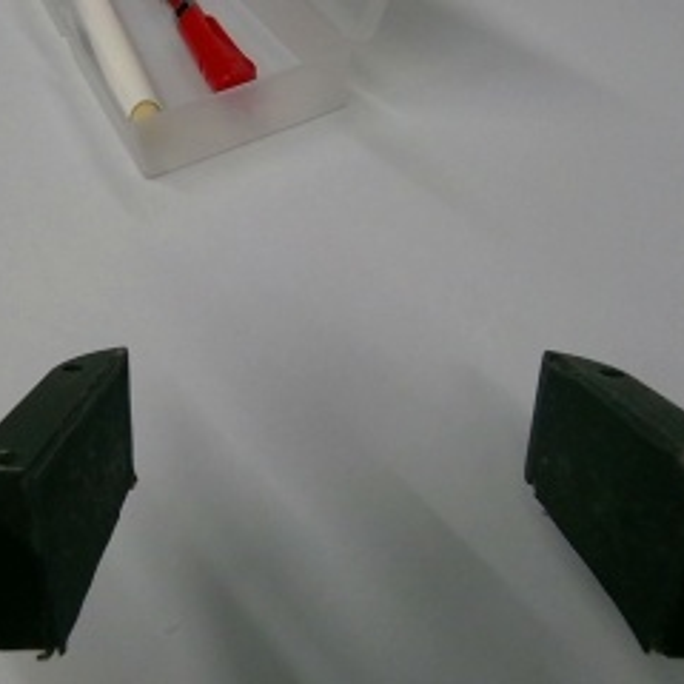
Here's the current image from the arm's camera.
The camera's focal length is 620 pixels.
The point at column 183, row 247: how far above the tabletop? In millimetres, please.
0 millimeters.
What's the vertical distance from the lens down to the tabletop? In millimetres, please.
118 millimeters.
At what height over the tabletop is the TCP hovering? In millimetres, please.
20 millimeters.
